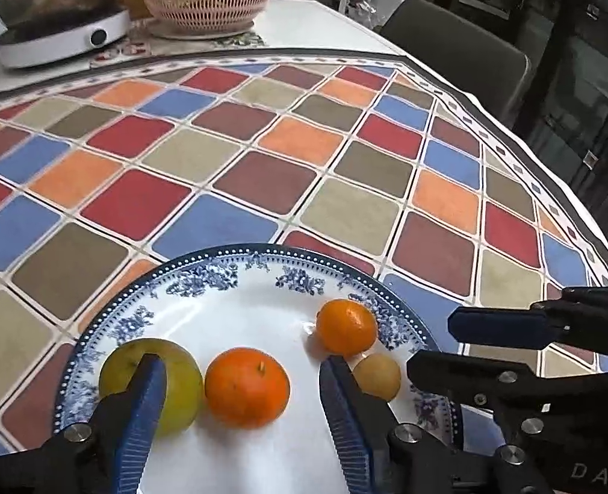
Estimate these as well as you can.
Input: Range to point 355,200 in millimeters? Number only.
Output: 305
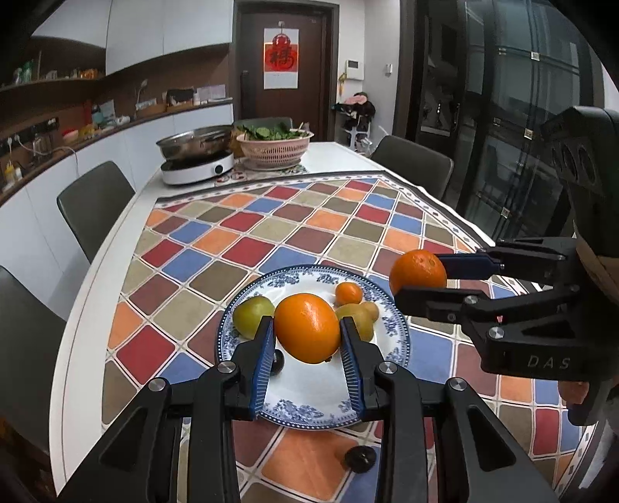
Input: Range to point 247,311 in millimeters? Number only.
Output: 232
